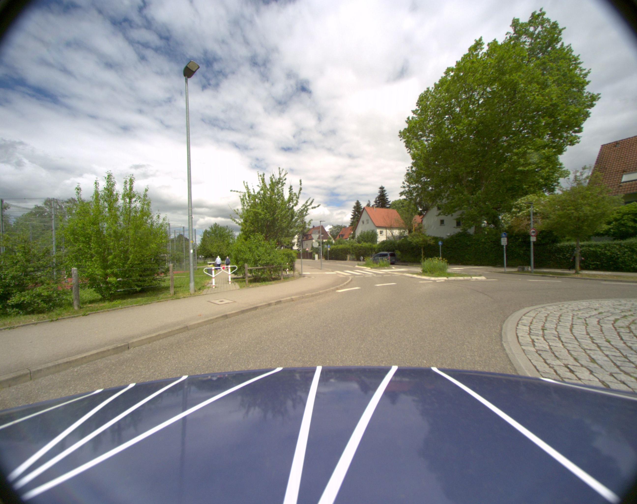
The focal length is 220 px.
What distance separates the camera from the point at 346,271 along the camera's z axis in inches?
852

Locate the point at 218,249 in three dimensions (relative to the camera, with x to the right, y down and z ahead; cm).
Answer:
(-2111, -106, 4677)

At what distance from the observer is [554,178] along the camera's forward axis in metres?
24.6

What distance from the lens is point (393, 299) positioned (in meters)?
8.08

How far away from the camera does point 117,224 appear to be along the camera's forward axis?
6.57 m

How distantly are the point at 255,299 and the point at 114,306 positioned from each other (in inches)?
163

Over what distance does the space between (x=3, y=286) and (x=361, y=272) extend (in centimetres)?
1880

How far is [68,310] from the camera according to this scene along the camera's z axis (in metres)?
6.19

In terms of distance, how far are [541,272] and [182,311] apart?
23.5 m

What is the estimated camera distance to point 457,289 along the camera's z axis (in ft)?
33.3

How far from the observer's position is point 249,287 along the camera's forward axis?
10428 millimetres

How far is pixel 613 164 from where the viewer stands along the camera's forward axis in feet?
66.4

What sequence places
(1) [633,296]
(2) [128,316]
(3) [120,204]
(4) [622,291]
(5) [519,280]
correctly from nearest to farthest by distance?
(2) [128,316], (3) [120,204], (1) [633,296], (4) [622,291], (5) [519,280]

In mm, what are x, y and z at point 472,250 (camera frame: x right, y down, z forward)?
(16319, -471, 23950)

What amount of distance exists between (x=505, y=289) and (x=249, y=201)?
45.0 ft

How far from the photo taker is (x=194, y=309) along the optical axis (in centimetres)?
651

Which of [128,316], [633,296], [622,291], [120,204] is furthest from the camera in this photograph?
[622,291]

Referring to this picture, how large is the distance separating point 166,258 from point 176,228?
1707 centimetres

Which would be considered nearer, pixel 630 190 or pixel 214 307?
pixel 214 307

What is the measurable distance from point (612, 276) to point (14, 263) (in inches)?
1053

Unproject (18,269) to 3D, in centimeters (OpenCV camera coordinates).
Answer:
(-748, 36, 555)

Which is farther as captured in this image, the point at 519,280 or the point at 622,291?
the point at 519,280

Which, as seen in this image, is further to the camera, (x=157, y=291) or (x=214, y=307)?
(x=157, y=291)
